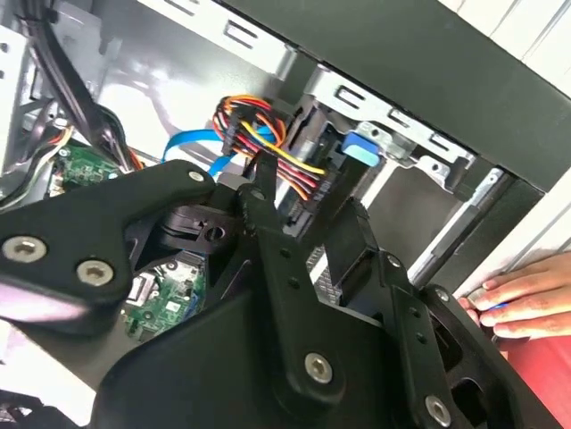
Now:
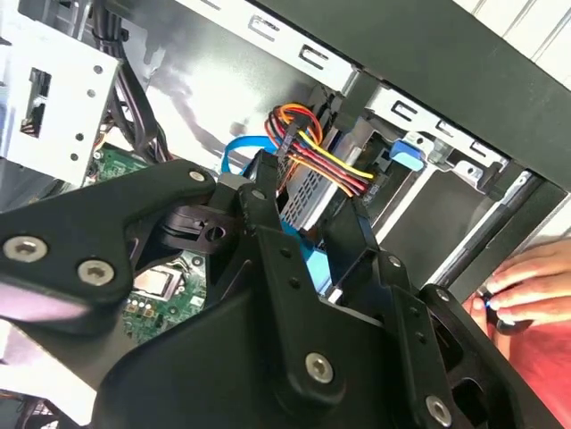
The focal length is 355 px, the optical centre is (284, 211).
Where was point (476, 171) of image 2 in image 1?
[442, 168]
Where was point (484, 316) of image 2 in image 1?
hidden
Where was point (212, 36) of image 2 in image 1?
[181, 29]
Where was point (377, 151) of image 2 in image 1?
[330, 144]
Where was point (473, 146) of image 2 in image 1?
[432, 138]
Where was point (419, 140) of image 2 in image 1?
[374, 132]
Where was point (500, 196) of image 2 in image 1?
[469, 196]
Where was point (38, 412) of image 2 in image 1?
[2, 419]
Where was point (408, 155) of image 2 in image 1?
[361, 149]
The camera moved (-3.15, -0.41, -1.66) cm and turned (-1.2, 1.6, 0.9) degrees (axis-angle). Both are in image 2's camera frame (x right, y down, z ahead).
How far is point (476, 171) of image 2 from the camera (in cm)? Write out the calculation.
In image 1: (442, 168)
Lens distortion: small
With the camera's turn undone = (442, 168) rotated by (1.2, -1.6, -0.9) degrees = (430, 159)
Disparity in x = 430 − 476 = -46 px
Pixels from centre = 430 − 284 = 146 px
Depth = (focal length × move right − pixels from centre × move ahead) ÷ disparity = (355 × (-3.15) − 146 × (-1.66)) ÷ (-46) = (-1118.25 − (-242.36)) ÷ (-46) = -875.89 ÷ (-46) = 19.0 cm
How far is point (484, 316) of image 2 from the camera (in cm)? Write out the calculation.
In image 1: hidden, so can't triangulate
Depth ≈ 43.5 cm
